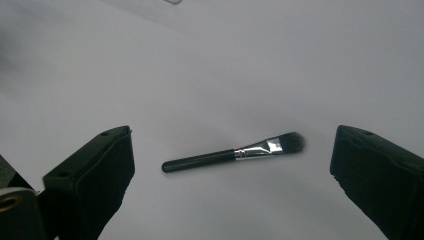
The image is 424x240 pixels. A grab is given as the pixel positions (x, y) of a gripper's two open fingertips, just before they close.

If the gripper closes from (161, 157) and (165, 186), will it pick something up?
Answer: No

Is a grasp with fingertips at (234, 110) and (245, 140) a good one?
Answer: No

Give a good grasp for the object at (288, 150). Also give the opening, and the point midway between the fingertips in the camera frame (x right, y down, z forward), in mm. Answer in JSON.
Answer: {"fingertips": [[228, 139], [236, 172]], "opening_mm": 34, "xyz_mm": [21, 36, 218]}

